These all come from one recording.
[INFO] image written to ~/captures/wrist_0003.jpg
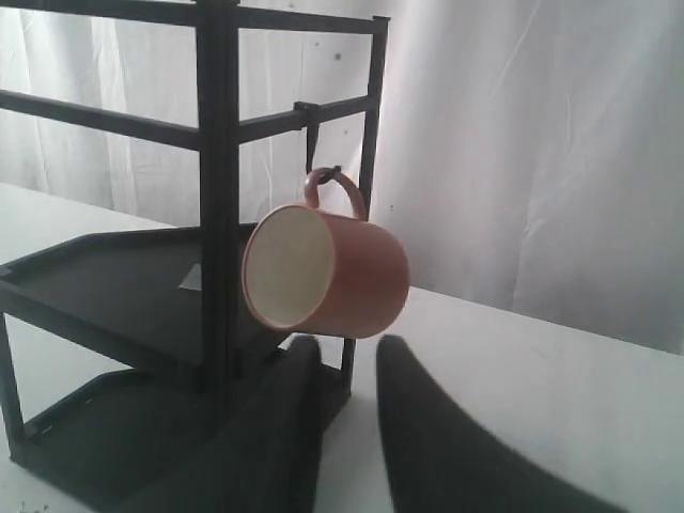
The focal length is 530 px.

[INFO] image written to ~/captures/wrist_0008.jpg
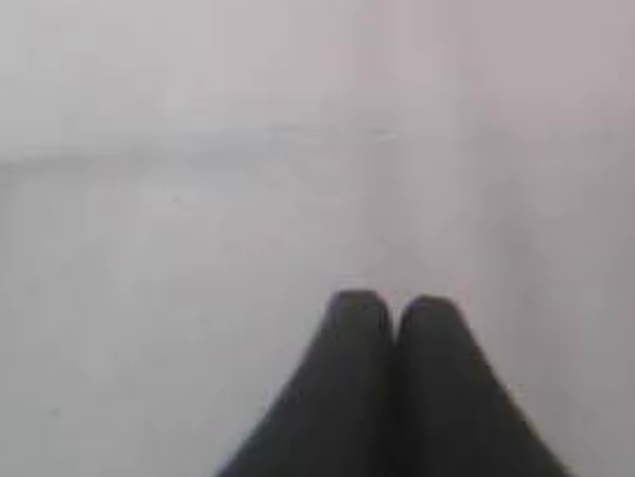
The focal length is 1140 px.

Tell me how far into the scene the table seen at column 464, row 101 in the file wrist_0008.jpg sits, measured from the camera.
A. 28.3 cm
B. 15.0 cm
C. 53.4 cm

C. 53.4 cm

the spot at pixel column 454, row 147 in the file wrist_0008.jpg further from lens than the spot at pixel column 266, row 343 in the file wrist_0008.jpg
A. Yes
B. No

A. Yes

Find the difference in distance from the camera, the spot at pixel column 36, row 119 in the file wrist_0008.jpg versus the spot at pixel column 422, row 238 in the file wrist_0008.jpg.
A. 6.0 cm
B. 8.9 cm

B. 8.9 cm

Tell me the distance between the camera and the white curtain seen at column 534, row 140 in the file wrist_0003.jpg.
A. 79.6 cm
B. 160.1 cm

A. 79.6 cm

